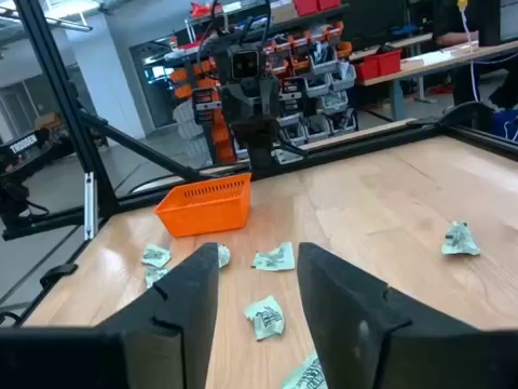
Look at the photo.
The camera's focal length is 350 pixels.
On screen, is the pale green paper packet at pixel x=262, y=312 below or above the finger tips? Below
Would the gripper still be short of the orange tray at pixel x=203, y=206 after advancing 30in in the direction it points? No
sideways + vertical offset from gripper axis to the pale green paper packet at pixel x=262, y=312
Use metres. 0.028m to the right, then 0.175m down
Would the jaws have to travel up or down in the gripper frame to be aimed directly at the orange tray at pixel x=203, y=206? Down
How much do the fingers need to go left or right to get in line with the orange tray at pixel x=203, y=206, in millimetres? 43mm to the left
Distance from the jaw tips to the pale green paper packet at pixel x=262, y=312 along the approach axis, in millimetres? 194mm
